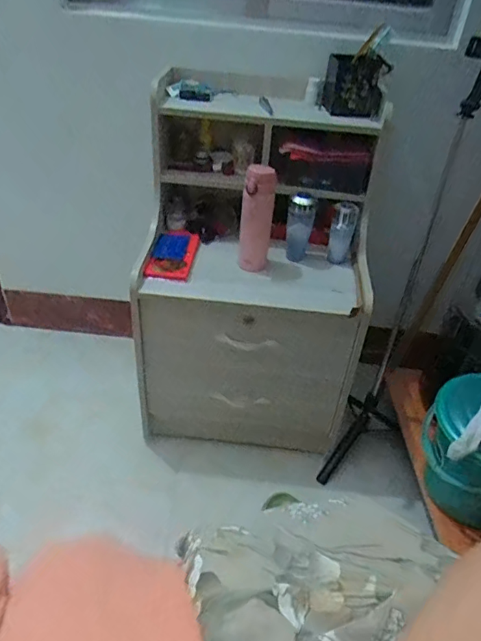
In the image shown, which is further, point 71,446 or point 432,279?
point 432,279

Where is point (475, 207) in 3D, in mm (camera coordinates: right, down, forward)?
(606, -292, 1286)

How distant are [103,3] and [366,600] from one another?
4.148 feet

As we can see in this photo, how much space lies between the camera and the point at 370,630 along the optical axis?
1.437 ft

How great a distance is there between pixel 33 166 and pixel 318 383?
0.93 metres

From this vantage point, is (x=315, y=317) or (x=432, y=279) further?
(x=432, y=279)

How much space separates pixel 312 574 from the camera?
530mm

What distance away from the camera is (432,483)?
1064 millimetres

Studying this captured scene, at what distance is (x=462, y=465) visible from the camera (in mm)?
958

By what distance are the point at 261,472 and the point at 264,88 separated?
0.98 m

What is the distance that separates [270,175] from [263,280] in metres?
0.21

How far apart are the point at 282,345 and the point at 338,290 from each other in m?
0.17

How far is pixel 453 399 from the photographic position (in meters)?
1.03

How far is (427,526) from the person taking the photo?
113.1cm

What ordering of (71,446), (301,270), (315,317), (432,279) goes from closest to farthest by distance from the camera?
(315,317)
(301,270)
(71,446)
(432,279)

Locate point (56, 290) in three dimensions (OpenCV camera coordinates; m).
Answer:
(-0.595, -0.096, 1.615)

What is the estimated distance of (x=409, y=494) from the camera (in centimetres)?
119.7

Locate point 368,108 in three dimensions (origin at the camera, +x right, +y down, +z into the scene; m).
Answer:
(0.278, -0.458, 1.080)

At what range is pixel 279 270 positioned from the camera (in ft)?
3.62

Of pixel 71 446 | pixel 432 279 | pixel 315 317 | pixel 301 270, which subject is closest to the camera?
pixel 315 317

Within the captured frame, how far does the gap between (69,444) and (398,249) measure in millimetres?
1028

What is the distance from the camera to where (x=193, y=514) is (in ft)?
4.05
